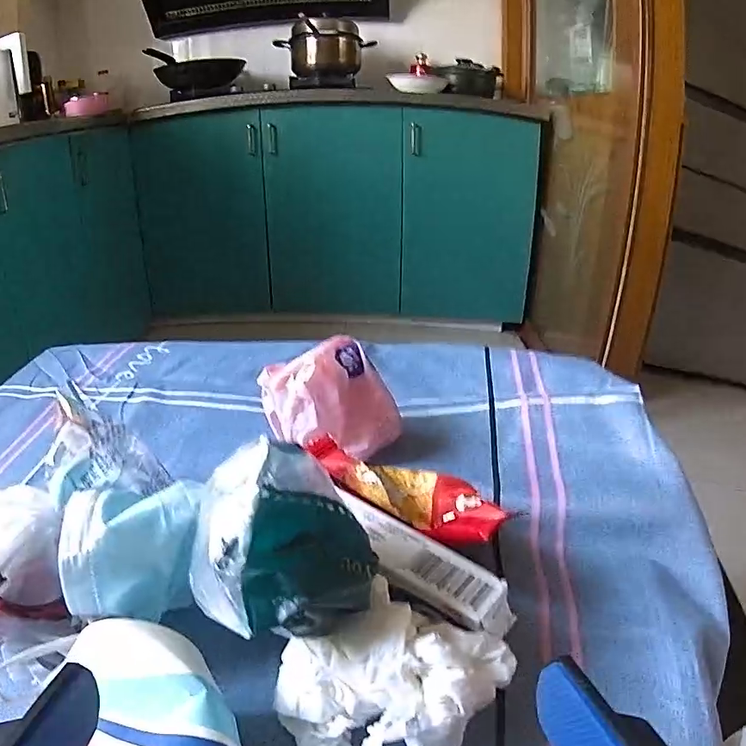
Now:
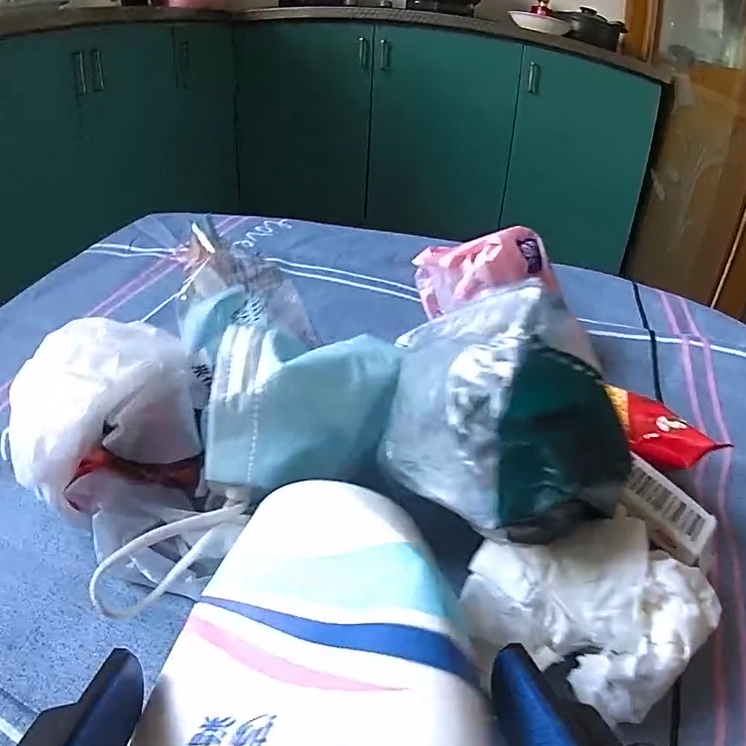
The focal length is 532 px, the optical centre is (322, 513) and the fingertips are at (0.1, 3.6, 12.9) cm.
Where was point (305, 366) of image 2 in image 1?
[123, 523]
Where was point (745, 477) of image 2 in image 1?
[584, 523]
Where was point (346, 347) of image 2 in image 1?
[158, 499]
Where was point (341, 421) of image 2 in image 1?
[157, 559]
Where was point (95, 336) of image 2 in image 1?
out of view
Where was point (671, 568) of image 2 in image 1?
[432, 642]
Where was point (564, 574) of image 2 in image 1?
[344, 658]
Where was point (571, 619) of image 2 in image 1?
[357, 692]
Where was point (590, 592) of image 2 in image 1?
[363, 671]
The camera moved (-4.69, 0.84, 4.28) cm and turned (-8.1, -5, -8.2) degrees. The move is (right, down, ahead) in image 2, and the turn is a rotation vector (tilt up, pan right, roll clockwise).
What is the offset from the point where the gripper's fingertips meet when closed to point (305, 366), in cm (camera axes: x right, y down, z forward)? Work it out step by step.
Match in image 1: (123, 523)
Lens distortion: too large to triangulate
Estimated depth ≈ 13.5 cm
Right of the camera = (x - centre x) × depth / focal length = (305 - 322) × 13.5 / 532 = -0.4 cm
Down from the camera = (y - centre y) × depth / focal length = (366 - 513) × 13.5 / 532 = -3.7 cm
Offset = (right, down, depth) - fingertips = (-0.4, -3.7, 13.5) - (0.1, 3.6, 12.9) = (-0.5, -7.3, 0.6) cm
Between the fingers? no
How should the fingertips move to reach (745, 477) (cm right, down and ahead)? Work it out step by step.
Match in image 1: (584, 523)
Lens distortion: too large to triangulate
Estimated depth ≈ 19.6 cm
Right of the camera ≈ 20.5 cm
Down from the camera ≈ -1.7 cm
Offset = (right, down, depth) - fingertips = (20.5, -1.7, 19.6) - (0.1, 3.6, 12.9) = (20.4, -5.3, 6.7) cm
Between the fingers? no
